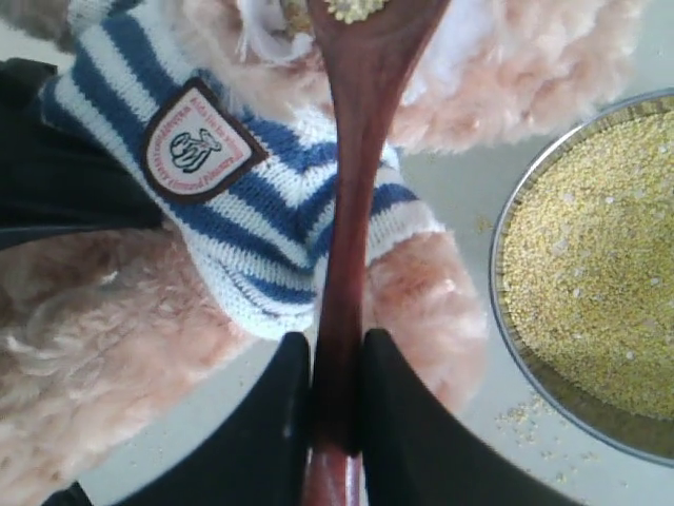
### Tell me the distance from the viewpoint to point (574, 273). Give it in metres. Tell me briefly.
The z-distance from the camera to point (574, 273) is 0.230m.

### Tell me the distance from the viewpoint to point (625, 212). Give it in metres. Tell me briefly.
The z-distance from the camera to point (625, 212) is 0.224m.

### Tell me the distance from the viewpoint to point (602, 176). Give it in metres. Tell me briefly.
The z-distance from the camera to point (602, 176) is 0.223m.

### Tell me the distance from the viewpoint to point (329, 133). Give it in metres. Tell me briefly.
The z-distance from the camera to point (329, 133) is 0.152m.

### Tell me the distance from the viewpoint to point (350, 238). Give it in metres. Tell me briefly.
The z-distance from the camera to point (350, 238) is 0.107m.

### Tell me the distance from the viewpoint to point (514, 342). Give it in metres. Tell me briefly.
The z-distance from the camera to point (514, 342) is 0.218m.

